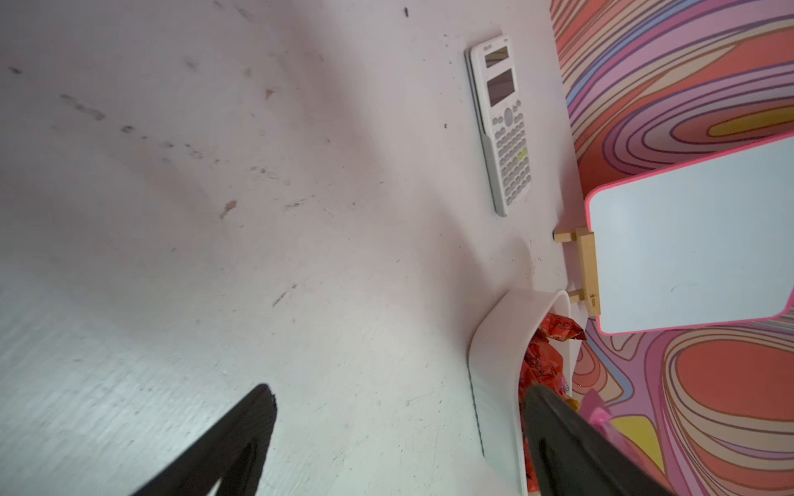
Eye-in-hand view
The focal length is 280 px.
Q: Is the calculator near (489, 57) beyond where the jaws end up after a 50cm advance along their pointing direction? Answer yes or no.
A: No.
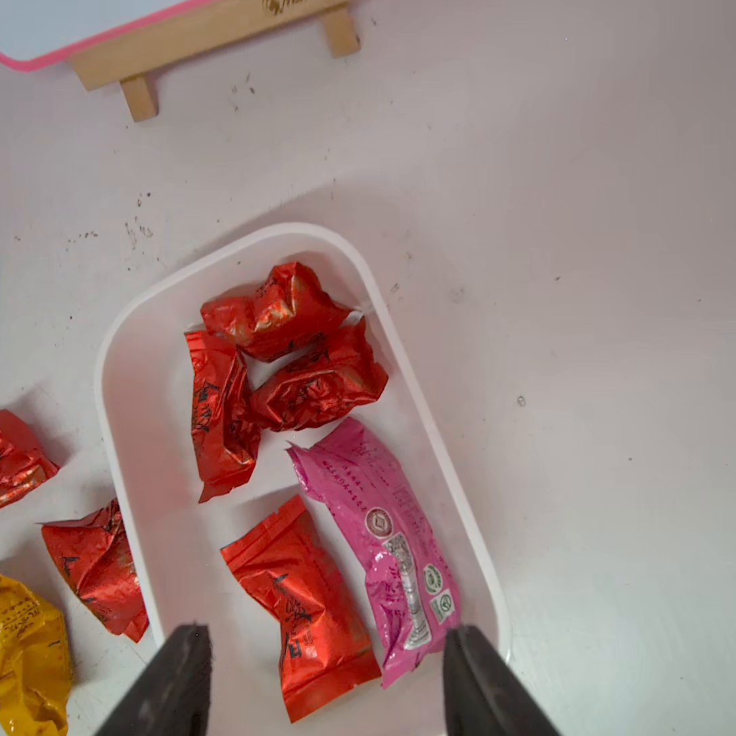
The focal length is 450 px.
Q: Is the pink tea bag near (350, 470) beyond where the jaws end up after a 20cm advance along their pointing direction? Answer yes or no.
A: No.
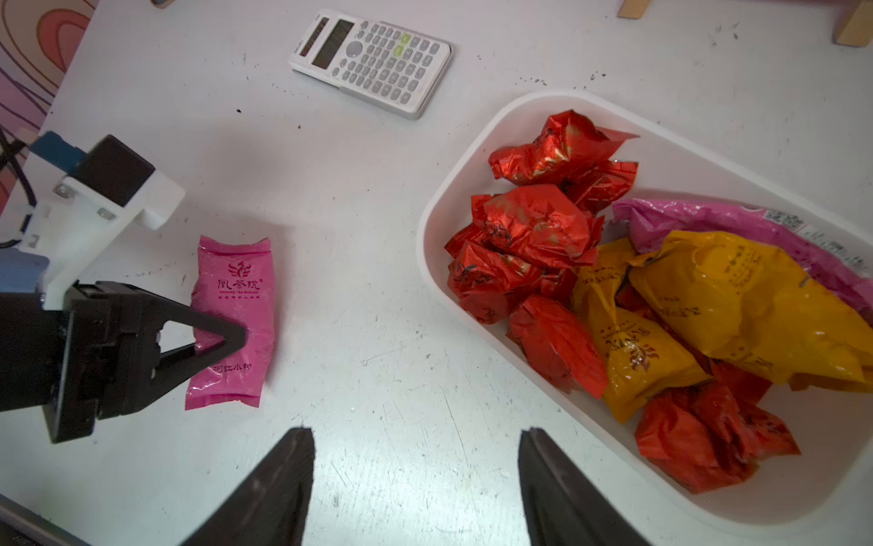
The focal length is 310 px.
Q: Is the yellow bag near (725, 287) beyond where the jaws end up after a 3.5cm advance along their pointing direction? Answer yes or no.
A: Yes.
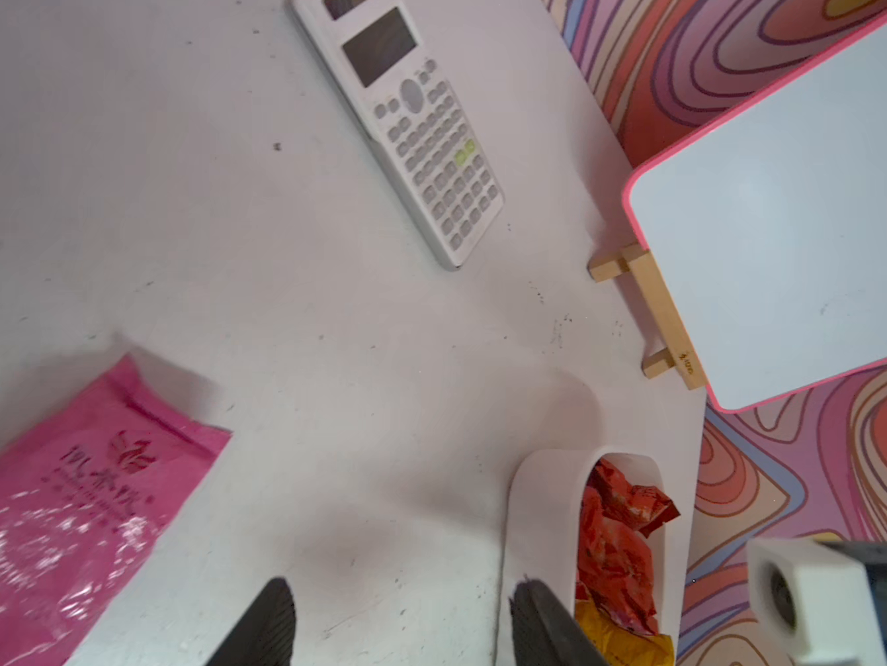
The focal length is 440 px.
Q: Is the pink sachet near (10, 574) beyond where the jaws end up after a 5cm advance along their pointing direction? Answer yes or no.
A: No.
